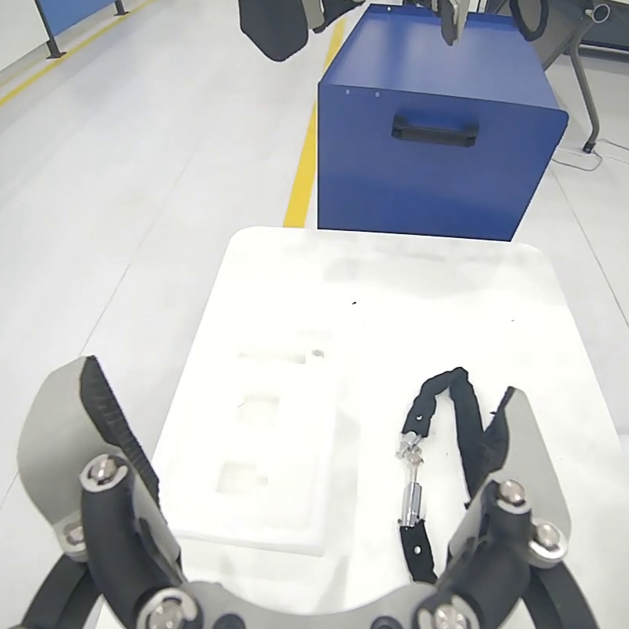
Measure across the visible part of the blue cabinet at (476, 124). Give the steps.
Real span ≈ 40.7 cm
Edges: (318, 114), (564, 130)
Span in pixels = sqrt((564 - 318)^2 + (130 - 114)^2) = 247 px
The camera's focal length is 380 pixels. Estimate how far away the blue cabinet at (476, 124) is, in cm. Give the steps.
Depth = focal length * real span / span in pixels = 380 * 40.7 / 247 = 62.6 cm
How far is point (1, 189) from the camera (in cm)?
192.4
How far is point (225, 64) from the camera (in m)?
2.84
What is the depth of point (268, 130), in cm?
220.5
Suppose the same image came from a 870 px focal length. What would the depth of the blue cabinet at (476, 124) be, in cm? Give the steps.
Depth = focal length * real span / span in pixels = 870 * 40.7 / 247 = 143.4 cm
